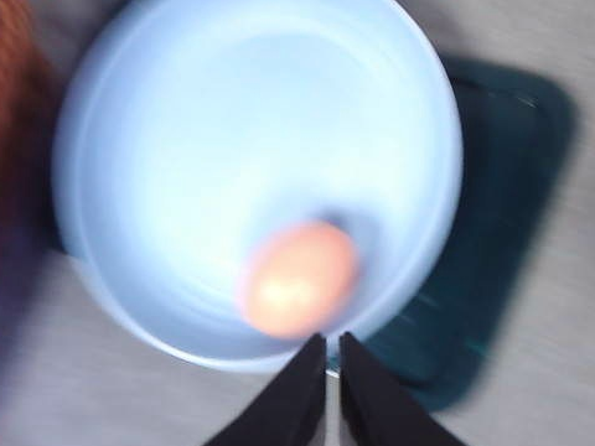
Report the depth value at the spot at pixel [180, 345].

277 mm.

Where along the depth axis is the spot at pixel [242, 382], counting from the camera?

293 mm.

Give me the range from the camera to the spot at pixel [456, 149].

234 mm.

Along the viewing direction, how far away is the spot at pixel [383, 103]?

263 mm.

